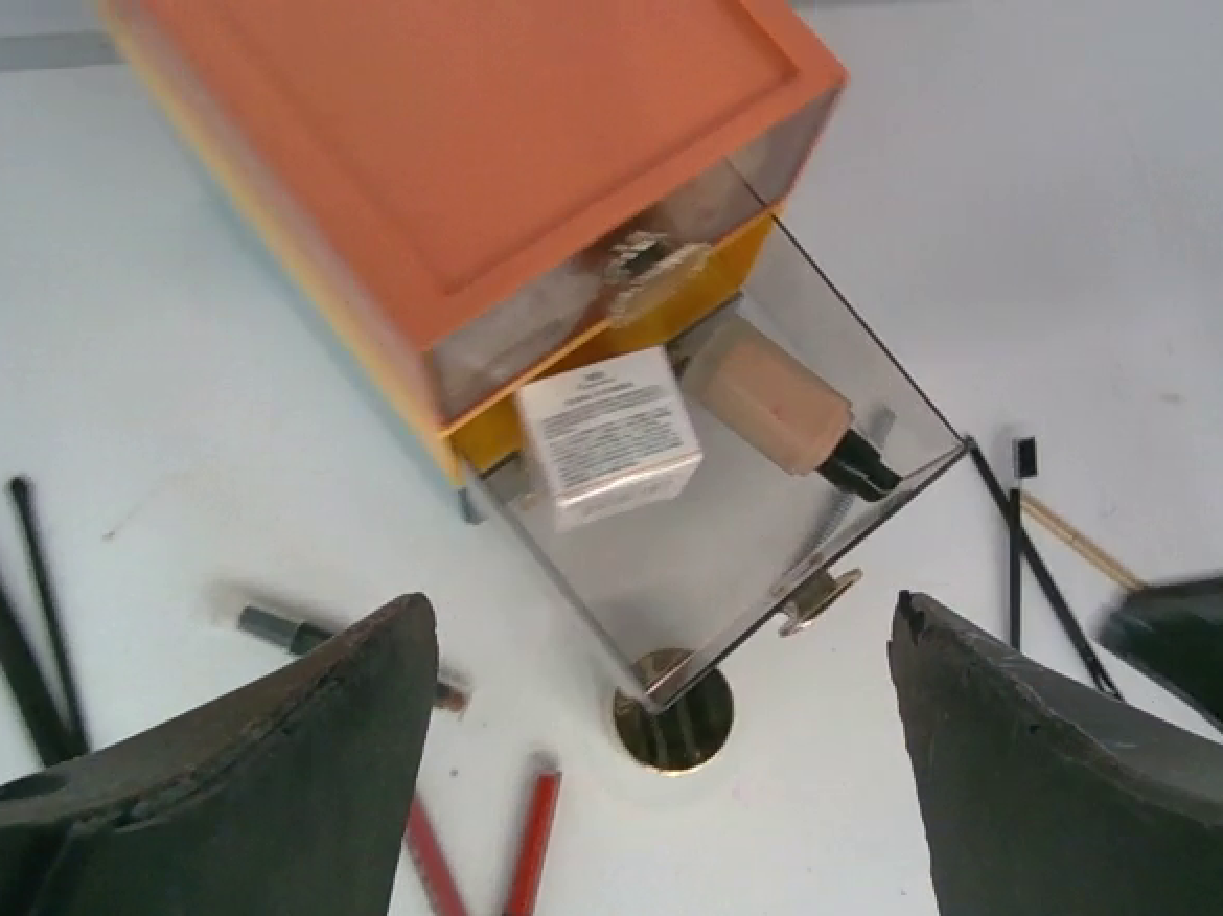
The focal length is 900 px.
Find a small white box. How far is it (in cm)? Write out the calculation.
Pixel: (613, 454)
Endpoints: (528, 462), (686, 415)
Apparent span = √((686 - 528)² + (462 - 415)²) = 165 px
Physical span ≈ 6.1 cm
Depth = focal length × physical span / apparent span = 900 × 6.1 / 165 = 33.3 cm
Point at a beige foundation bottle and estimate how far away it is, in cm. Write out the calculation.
Pixel: (762, 392)
Endpoints: (702, 346), (888, 492)
Apparent span = √((888 - 702)² + (492 - 346)²) = 236 px
Physical span ≈ 9.9 cm
Depth = focal length × physical span / apparent span = 900 × 9.9 / 236 = 37.8 cm
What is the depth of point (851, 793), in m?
0.444
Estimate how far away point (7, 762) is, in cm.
39.0
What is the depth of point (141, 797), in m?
0.070
